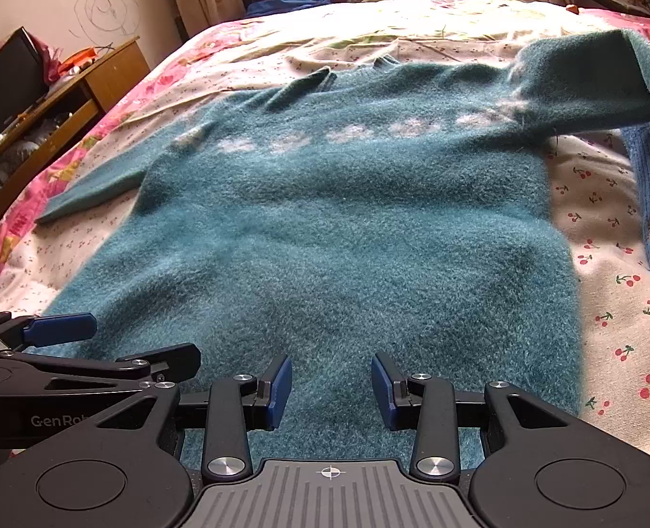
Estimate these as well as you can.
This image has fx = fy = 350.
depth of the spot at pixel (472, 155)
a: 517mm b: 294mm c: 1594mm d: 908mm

b: 294mm

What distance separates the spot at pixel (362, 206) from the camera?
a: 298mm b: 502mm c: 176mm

a: 298mm

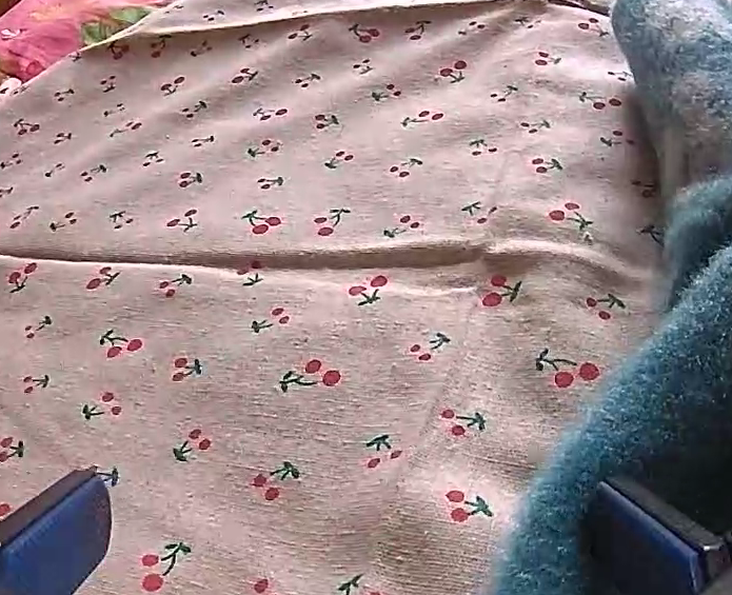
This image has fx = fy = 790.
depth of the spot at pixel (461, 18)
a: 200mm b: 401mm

b: 401mm

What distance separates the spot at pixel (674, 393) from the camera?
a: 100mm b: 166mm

b: 166mm

